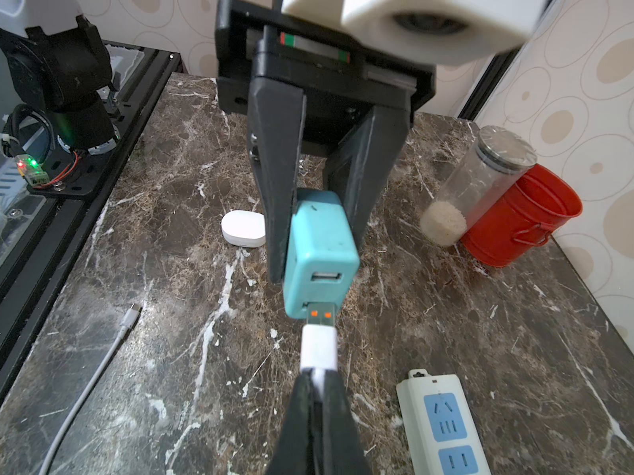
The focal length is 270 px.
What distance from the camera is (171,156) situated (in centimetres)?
41.0

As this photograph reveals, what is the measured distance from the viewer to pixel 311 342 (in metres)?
0.099

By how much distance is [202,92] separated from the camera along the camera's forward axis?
51.8cm

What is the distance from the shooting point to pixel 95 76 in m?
0.309

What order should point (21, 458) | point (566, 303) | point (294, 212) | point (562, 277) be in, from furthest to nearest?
point (562, 277)
point (566, 303)
point (21, 458)
point (294, 212)

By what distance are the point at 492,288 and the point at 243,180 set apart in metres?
0.396

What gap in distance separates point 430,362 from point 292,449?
29.0 centimetres

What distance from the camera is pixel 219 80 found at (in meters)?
0.118

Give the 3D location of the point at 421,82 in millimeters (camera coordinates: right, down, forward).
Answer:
(51, -71, 130)

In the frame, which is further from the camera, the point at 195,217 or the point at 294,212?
the point at 195,217

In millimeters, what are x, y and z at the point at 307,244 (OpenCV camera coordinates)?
(-4, 2, 102)

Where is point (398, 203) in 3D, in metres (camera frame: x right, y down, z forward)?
(0.137, -0.053, 0.446)

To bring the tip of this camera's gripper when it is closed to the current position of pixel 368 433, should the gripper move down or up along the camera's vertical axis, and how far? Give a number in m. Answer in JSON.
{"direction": "down", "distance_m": 0.125}

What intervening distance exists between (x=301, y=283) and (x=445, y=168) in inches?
20.48

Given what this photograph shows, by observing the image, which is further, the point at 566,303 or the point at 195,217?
the point at 566,303

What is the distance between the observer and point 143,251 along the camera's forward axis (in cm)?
31.5

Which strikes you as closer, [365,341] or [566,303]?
[365,341]

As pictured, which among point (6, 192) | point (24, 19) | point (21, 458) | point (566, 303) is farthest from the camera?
point (566, 303)

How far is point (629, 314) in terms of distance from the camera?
401mm

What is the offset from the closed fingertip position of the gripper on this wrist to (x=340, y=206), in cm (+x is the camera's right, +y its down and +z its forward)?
(1.0, -6.4, 2.9)

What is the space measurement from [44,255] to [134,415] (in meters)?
0.197

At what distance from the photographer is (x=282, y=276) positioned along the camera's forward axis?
126 millimetres

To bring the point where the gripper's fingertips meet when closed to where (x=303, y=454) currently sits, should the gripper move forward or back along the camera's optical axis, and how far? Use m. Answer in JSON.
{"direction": "back", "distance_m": 0.033}

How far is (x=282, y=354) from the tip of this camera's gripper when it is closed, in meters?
0.199

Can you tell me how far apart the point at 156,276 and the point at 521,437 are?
0.426 metres

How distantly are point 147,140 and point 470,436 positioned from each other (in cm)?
54.1

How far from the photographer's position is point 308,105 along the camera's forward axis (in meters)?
0.118
